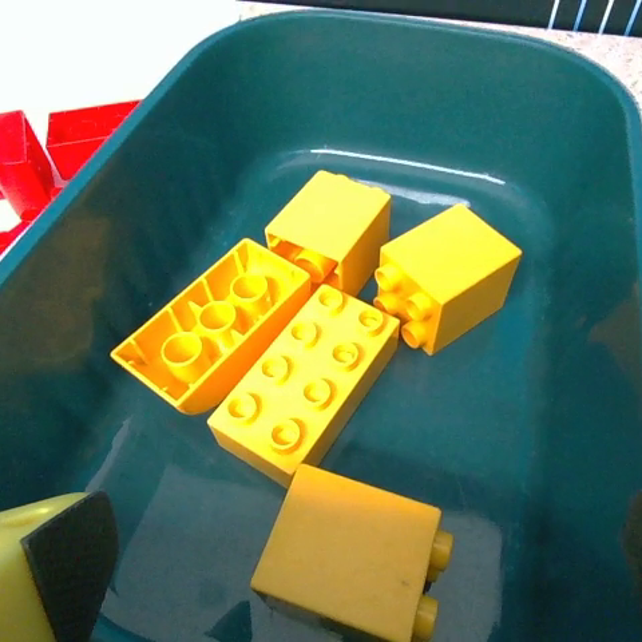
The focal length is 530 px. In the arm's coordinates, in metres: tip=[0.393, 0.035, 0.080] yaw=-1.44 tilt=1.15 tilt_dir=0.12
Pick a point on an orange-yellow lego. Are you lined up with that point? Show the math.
Orange-yellow lego: pixel (202, 341)
Where the gripper would land if lowered vertically: (362, 576)
Gap right in the image ~ -0.052 m
Gap up in the image ~ 0.071 m
Image right, in the arm's axes = (cos(yaw), sin(yaw)) = (cos(-1.44), sin(-1.44)) = (0.130, -0.991)
Image up, in the arm's axes = (-sin(yaw), cos(yaw)) = (0.991, 0.130)
Move = gap right * image right + gap up * image up = -0.052 * (0.130, -0.991) + 0.071 * (0.991, 0.130) = (0.064, 0.061) m
Target = tip + move = (0.393, 0.035) + (0.064, 0.061) = (0.457, 0.096) m
Length of the move = sqrt(0.064**2 + 0.061**2) = 0.088 m
Lined up (within 0.02 m)? 0.088 >= 0.02, so no
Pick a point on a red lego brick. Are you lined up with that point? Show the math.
Red lego brick: pixel (78, 133)
Where the gripper would land if lowered vertically: (362, 576)
Gap right in the image ~ -0.137 m
Gap up in the image ~ 0.200 m
Image right, in the arm's axes = (cos(yaw), sin(yaw)) = (cos(-1.44), sin(-1.44)) = (0.130, -0.991)
Image up, in the arm's axes = (-sin(yaw), cos(yaw)) = (0.991, 0.130)
Move = gap right * image right + gap up * image up = -0.137 * (0.130, -0.991) + 0.200 * (0.991, 0.130) = (0.180, 0.162) m
Target = tip + move = (0.393, 0.035) + (0.180, 0.162) = (0.573, 0.197) m
Length of the move = sqrt(0.180**2 + 0.162**2) = 0.242 m
Lined up (within 0.02 m)? 0.242 >= 0.02, so no
